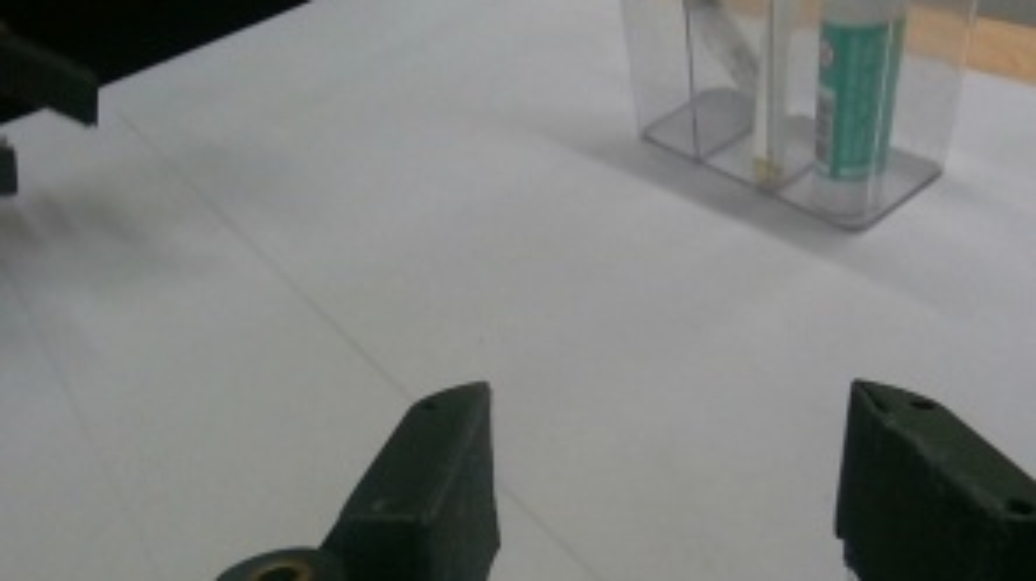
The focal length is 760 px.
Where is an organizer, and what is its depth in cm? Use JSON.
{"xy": [796, 71], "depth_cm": 26.2}
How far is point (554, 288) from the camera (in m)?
0.29
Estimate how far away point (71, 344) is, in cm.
31.3
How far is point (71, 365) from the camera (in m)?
0.30
